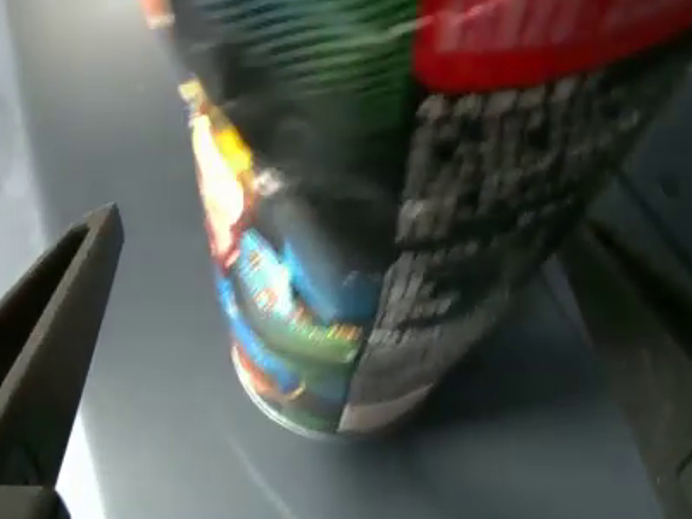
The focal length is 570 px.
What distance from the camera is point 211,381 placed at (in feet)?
0.65

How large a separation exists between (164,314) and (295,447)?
69 millimetres

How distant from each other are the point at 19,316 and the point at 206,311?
125mm

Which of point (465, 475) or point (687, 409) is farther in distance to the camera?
point (465, 475)

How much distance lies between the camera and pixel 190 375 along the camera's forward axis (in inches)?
7.81

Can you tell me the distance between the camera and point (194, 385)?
197 mm

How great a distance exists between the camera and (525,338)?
0.22 meters

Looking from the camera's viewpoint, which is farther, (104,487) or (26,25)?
(26,25)

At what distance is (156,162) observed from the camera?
0.23 metres

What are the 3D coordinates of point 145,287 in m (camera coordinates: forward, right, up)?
(0.211, -0.077, -0.011)

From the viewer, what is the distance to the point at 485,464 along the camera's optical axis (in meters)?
0.20

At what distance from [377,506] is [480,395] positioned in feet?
0.18

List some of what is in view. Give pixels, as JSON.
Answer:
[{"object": "standing can", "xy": [356, 243]}]

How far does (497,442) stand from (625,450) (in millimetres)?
44

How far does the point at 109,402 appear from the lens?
0.627 feet

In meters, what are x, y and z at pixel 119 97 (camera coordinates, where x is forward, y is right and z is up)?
(0.247, -0.103, 0.074)

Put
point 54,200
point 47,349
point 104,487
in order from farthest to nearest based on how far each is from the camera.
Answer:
point 54,200 > point 104,487 > point 47,349

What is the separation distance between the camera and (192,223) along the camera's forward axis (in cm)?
22.5
